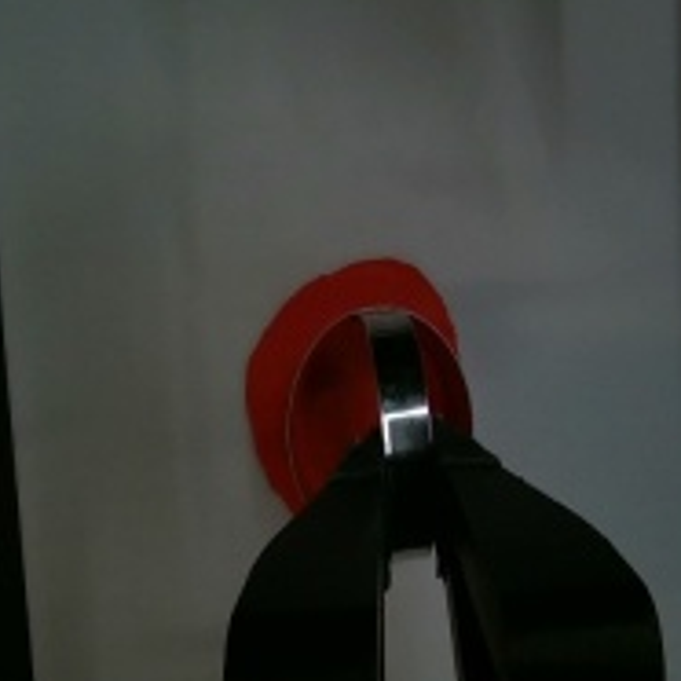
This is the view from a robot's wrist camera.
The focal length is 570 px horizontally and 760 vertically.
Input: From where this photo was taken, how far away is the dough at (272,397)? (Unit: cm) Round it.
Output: 22 centimeters
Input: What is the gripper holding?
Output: It is holding a thin, shiny metal ring-shaped cutter with a strap-like handle.
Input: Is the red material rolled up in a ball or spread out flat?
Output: Spread out flat
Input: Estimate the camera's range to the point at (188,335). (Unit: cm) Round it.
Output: 23 centimeters
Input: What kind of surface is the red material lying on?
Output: It is lying on a plain, pale greyish-white surface.
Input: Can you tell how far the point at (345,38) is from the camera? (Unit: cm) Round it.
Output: 23 centimeters
